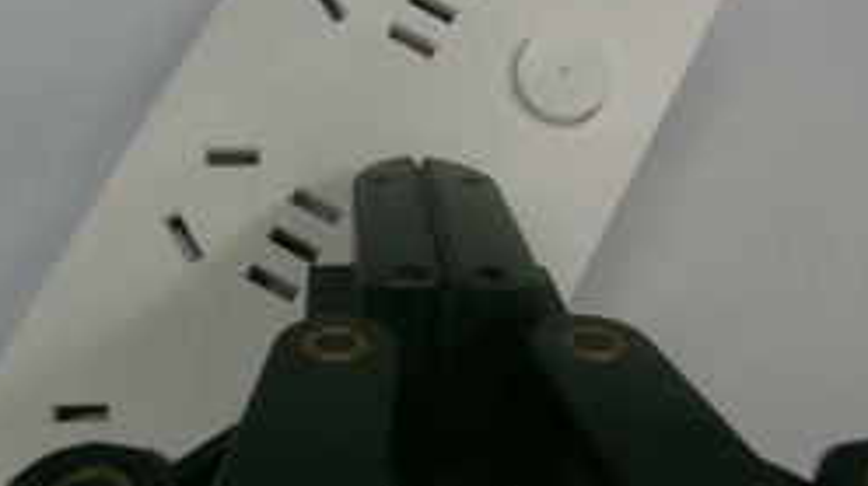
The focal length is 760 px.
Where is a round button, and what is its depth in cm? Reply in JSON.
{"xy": [561, 71], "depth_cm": 11.5}
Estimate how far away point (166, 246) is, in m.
0.111
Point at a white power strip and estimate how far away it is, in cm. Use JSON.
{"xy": [463, 12], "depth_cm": 11.7}
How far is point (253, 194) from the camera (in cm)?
11.2
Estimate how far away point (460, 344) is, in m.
0.082
